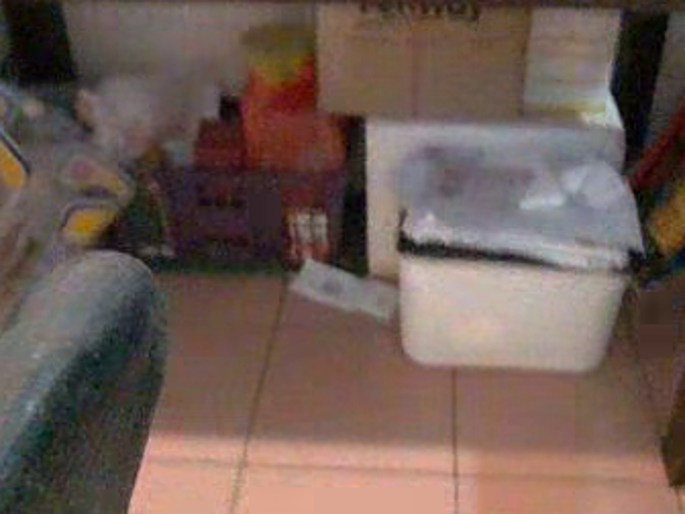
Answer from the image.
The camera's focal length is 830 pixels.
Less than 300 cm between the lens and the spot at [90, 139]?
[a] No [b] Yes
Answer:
[b] Yes
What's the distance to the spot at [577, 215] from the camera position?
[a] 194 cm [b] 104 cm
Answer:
[b] 104 cm
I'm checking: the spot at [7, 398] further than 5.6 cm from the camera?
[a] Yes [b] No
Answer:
[a] Yes
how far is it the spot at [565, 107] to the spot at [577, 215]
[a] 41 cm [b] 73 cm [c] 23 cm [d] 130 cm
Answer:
[c] 23 cm
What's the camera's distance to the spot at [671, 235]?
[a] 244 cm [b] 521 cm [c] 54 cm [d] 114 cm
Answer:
[d] 114 cm
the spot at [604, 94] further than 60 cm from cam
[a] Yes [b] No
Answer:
[a] Yes
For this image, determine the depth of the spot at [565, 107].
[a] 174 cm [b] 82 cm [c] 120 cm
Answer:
[c] 120 cm
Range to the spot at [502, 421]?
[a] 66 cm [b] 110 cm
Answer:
[b] 110 cm
